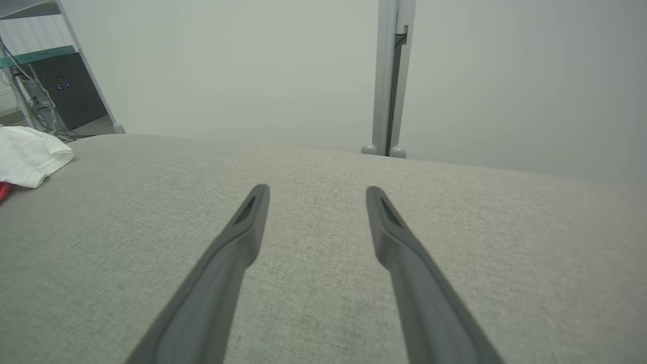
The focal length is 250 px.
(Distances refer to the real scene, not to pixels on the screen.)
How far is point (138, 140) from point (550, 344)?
1.934 feet

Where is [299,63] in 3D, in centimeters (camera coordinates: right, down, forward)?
(-5.0, -26.7, 57.1)

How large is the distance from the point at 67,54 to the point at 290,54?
6.548ft

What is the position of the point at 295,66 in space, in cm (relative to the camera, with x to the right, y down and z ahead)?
(-6.2, -26.4, 57.9)

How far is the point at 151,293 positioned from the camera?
0.166m

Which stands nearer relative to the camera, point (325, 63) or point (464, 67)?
point (464, 67)

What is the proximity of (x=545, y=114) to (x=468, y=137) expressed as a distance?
0.136m

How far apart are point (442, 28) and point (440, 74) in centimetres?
8.1

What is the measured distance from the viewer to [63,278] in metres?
0.180

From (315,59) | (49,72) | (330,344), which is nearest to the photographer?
(330,344)

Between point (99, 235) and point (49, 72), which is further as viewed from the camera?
point (49, 72)

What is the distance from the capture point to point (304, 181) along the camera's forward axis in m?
0.275

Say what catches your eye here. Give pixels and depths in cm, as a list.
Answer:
- upright post (386,76): 52.6 cm

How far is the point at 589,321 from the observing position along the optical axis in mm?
133

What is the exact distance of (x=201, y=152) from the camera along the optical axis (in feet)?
1.216

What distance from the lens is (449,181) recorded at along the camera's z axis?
0.267 meters

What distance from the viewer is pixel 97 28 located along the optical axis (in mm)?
718

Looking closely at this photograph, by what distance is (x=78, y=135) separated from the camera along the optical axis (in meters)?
1.523
